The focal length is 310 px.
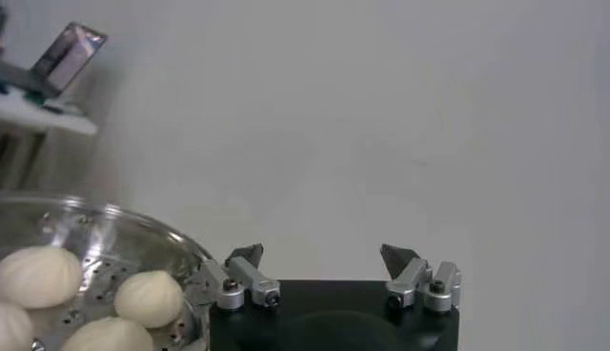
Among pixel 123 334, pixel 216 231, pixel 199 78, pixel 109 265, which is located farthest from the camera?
pixel 199 78

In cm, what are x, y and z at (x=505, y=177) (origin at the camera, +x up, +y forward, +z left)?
(-0.1, 39.1, -24.9)

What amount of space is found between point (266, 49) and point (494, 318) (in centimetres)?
64.5

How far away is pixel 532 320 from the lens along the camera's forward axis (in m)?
0.347

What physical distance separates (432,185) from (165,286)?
375mm

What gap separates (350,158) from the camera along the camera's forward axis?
1.725 feet

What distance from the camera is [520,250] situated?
366 millimetres

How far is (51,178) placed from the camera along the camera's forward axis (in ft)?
4.163

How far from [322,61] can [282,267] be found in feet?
1.291

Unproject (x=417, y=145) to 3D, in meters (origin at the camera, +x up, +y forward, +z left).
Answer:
(0.047, 0.467, -0.164)

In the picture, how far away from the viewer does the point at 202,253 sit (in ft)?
1.407

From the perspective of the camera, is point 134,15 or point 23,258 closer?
point 23,258

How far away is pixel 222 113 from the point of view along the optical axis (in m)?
0.738

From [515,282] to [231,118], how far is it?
0.606 metres

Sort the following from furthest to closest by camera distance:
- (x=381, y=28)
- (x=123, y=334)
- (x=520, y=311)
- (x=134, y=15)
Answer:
(x=134, y=15) → (x=381, y=28) → (x=520, y=311) → (x=123, y=334)

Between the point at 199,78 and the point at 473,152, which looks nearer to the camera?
the point at 473,152

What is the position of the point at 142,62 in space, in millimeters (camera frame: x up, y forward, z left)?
(379, 1029, 552)

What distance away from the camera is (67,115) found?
823mm

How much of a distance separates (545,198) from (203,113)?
71.0cm

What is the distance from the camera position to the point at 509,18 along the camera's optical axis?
1.414 ft

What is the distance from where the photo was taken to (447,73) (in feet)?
1.520

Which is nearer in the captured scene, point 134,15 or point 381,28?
point 381,28

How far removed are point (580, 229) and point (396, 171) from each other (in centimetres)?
22.4
